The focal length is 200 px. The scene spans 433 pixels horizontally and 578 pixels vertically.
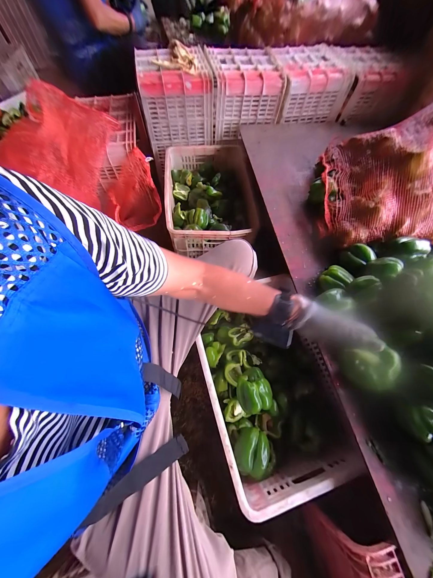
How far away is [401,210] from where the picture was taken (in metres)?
0.554

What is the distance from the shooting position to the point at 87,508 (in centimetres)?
19.6

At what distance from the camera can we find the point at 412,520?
37.6 cm

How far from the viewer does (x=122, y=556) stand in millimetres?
309

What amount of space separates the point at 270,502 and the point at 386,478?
9.36 inches

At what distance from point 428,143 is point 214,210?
692mm

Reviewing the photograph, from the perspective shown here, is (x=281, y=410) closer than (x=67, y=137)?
Yes

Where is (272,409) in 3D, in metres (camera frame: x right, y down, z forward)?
(0.150, 0.325, 0.548)

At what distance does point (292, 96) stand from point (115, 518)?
1.479 meters

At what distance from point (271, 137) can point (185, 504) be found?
1382 millimetres

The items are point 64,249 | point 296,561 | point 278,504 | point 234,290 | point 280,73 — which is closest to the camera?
point 64,249

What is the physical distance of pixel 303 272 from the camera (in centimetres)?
61.5

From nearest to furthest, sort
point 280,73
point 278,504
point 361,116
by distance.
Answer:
point 278,504, point 280,73, point 361,116

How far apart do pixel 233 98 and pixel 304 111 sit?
1.217ft

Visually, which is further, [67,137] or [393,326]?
[67,137]

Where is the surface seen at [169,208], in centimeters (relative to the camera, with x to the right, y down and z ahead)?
(-18.5, -31.6, 79.6)

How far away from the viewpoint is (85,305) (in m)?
0.195

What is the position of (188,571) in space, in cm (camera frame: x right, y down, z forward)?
(-4.1, 40.5, 29.2)

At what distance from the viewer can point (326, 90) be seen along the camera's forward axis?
0.952 meters

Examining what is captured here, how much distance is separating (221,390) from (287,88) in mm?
1243

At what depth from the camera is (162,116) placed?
0.873 meters

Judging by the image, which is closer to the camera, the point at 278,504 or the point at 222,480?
the point at 278,504

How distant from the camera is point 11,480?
127 mm
